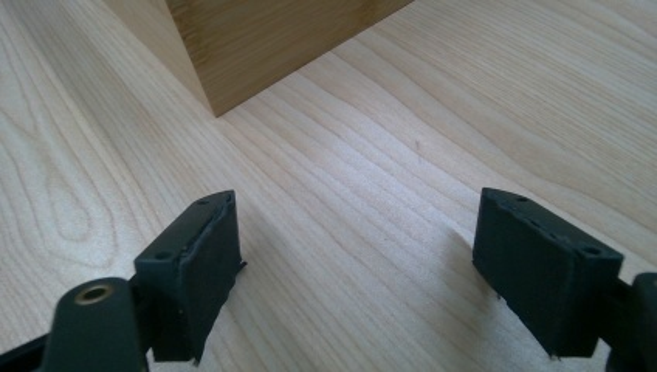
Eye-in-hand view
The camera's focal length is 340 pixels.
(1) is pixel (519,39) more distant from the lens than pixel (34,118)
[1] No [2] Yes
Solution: [2]
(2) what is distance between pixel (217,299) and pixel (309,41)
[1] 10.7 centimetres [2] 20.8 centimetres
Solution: [1]
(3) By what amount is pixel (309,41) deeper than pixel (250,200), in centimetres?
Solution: 2.5 centimetres
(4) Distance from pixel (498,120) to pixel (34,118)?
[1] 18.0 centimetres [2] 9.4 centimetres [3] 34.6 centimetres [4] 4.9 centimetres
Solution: [1]
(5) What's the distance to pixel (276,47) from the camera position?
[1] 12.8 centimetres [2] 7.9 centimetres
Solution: [1]
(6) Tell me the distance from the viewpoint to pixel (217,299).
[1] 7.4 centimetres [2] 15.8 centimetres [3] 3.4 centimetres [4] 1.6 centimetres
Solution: [1]
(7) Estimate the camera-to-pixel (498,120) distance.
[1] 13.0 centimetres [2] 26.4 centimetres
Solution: [1]
